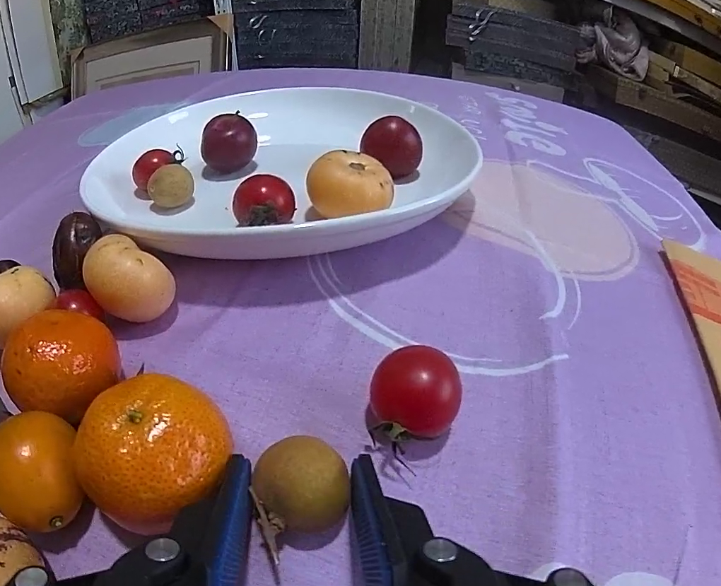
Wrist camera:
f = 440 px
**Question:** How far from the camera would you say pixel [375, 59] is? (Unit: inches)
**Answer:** 48.7 in or so.

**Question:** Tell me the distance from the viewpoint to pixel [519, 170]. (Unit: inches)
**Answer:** About 13.3 in from the camera.

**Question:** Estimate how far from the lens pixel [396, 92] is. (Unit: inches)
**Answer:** Approximately 20.2 in.

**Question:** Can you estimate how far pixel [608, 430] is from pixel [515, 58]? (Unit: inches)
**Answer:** That's roughly 50.6 in.

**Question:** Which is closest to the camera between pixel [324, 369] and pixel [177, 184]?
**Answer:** It looks like pixel [324, 369] is nearer.

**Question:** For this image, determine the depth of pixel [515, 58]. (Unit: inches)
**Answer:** 43.8 in or so.

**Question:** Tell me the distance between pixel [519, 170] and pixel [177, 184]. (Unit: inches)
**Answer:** About 10.3 in, straight-line.

